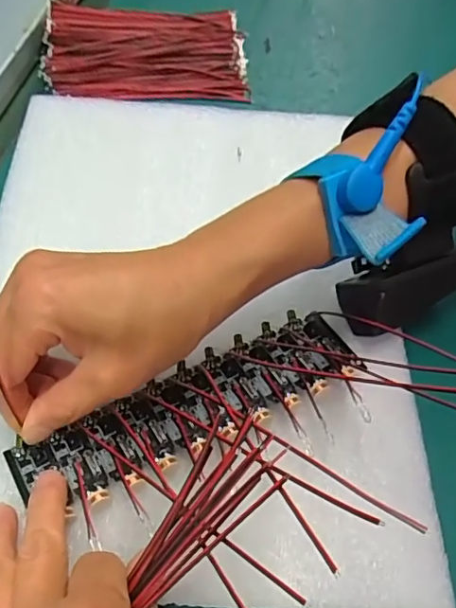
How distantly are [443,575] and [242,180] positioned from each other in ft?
0.792

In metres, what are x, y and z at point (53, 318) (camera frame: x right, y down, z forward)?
(-0.061, 0.006, 0.185)

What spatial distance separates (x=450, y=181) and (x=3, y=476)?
0.218 m

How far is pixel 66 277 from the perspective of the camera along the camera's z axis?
19.1cm

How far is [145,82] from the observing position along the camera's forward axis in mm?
415

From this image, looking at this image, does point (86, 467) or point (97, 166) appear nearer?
point (86, 467)

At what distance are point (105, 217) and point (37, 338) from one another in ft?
0.489

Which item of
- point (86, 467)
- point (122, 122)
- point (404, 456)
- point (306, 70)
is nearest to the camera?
point (86, 467)

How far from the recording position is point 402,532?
0.710 ft

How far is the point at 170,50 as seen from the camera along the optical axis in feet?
1.399

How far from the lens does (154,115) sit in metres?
0.385

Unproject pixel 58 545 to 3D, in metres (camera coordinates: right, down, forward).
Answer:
(-0.059, 0.083, 0.170)

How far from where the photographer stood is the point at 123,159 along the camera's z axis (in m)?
0.354

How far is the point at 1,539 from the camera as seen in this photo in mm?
180

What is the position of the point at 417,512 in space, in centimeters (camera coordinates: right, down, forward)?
(8.0, 8.9, 22.4)

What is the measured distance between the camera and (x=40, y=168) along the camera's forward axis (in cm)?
34.0

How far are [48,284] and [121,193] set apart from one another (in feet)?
0.529

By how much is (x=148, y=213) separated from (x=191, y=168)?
0.150ft

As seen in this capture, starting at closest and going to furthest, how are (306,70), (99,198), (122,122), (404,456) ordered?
(404,456), (99,198), (122,122), (306,70)

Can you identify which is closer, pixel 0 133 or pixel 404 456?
pixel 404 456

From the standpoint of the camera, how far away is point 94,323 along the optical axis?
19.1cm

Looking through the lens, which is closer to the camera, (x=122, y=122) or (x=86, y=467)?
(x=86, y=467)

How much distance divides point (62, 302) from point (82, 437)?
7.0cm
